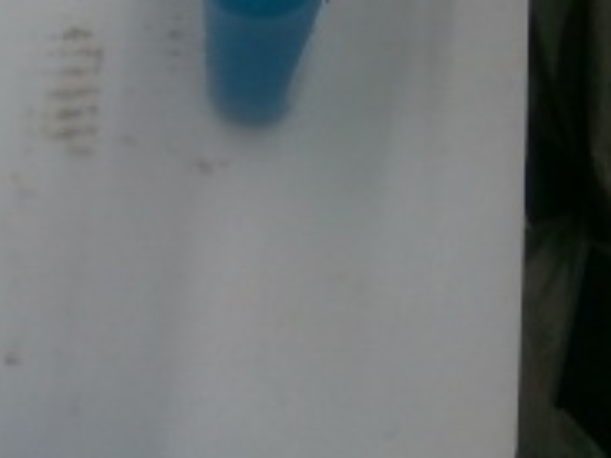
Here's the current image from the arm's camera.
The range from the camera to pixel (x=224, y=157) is 383 millimeters.
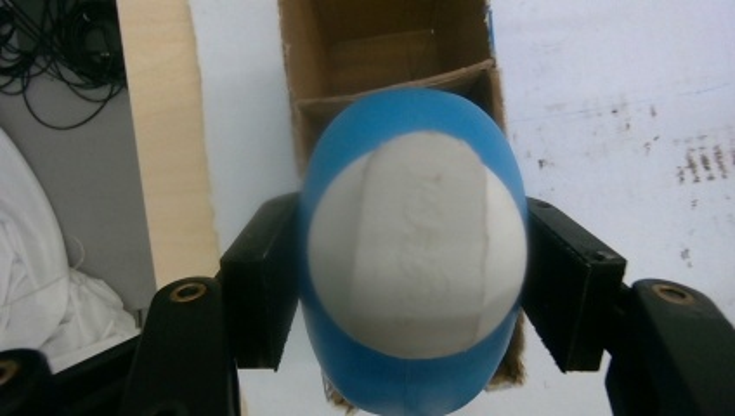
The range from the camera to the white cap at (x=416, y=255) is 71 millimeters.
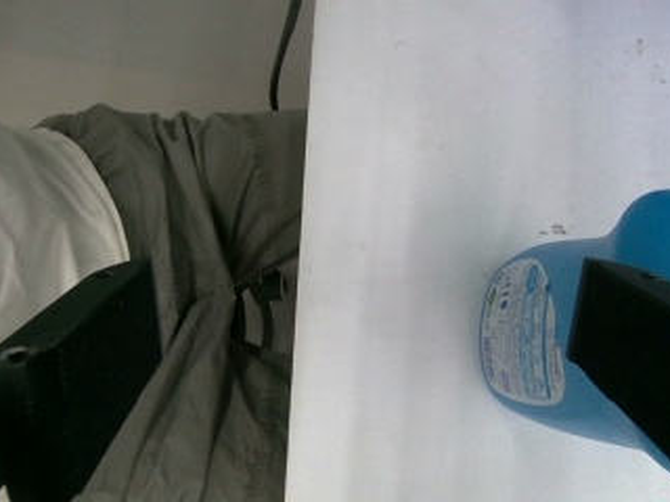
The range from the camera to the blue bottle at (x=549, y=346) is 182 millimeters.
